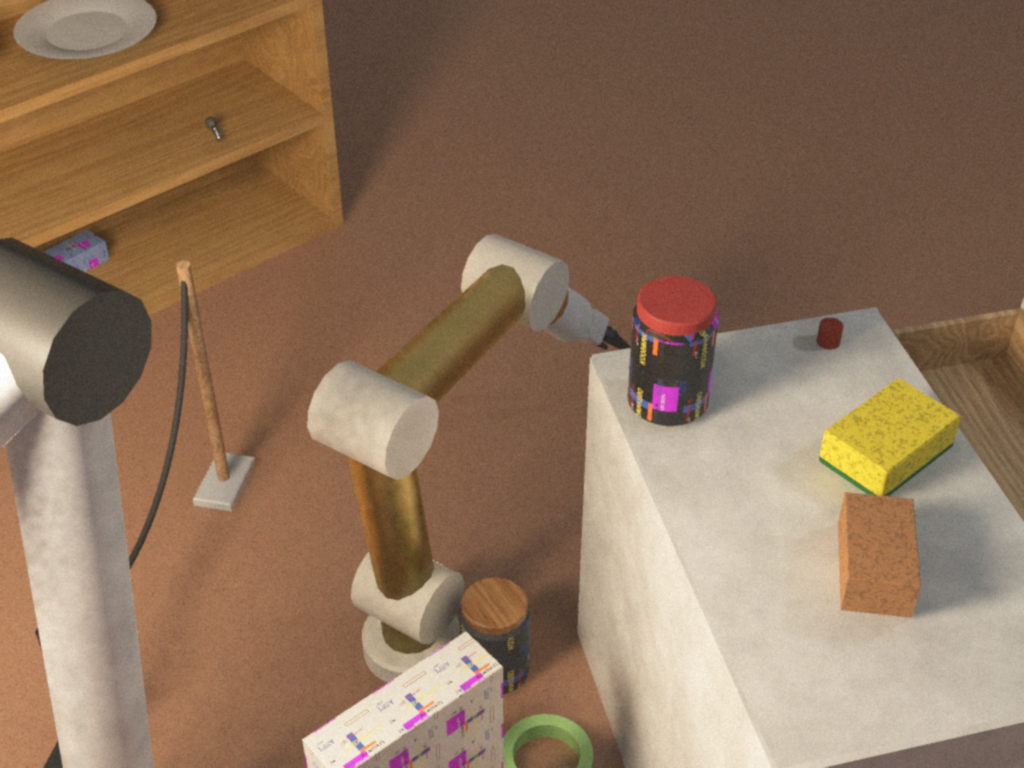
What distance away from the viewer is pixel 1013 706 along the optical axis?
3.817 feet

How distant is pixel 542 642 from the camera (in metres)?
1.77

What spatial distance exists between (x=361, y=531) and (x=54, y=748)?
18.43 inches

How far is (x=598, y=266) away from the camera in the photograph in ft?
7.63

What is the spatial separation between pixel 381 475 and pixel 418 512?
0.10m

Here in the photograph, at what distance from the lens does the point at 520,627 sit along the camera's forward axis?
5.398ft

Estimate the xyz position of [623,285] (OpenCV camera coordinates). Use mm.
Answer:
(176, -155, 2288)

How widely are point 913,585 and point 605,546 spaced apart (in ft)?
1.38

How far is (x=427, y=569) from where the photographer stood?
1629 millimetres

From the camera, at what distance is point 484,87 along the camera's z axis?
8.975 feet

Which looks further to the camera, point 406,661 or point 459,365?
point 406,661

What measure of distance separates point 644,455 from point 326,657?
0.58 metres

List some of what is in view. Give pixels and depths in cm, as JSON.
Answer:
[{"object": "sponge", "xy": [889, 439], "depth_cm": 133.3}]

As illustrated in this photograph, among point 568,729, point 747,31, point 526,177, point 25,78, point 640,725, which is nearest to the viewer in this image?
point 640,725

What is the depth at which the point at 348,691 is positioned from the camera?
171.5 cm

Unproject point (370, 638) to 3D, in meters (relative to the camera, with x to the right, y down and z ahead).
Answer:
(-0.169, 0.303, 1.729)

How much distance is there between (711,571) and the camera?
126.9 cm

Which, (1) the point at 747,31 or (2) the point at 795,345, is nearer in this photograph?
(2) the point at 795,345
